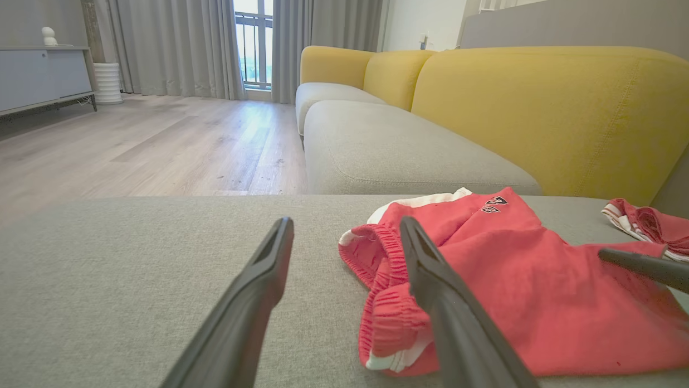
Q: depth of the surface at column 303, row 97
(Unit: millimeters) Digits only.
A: 1893
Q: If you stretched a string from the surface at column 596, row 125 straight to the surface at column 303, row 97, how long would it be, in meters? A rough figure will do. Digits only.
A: 1.62
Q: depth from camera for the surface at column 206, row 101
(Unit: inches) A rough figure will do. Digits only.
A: 121
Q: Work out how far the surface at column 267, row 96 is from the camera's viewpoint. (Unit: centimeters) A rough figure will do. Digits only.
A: 348
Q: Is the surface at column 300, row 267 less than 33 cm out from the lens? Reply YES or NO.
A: YES
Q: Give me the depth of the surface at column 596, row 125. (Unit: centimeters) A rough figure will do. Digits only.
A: 62
